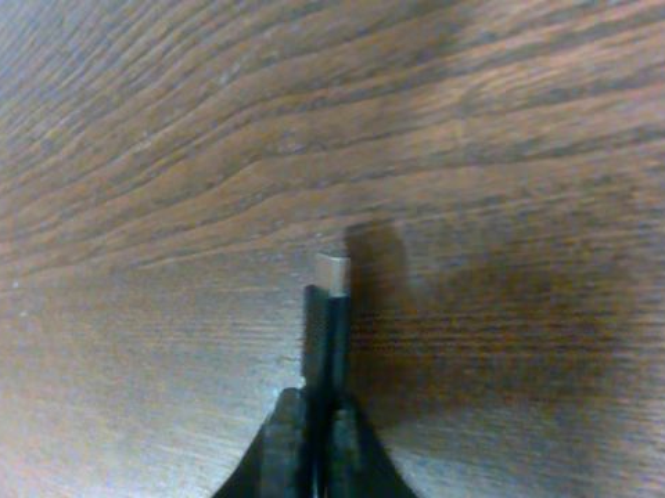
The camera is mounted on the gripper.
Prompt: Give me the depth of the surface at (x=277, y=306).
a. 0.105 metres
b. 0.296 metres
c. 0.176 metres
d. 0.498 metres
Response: a

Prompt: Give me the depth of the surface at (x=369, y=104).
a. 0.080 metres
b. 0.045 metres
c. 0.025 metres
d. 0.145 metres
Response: a

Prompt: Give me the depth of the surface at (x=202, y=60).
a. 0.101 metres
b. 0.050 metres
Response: a

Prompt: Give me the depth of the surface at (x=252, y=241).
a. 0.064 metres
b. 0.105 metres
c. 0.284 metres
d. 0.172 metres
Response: b

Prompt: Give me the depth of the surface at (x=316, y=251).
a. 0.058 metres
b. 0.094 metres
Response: b

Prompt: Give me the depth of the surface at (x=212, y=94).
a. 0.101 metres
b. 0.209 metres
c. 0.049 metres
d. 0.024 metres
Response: a

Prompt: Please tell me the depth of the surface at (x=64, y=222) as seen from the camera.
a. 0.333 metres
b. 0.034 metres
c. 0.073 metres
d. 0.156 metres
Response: d

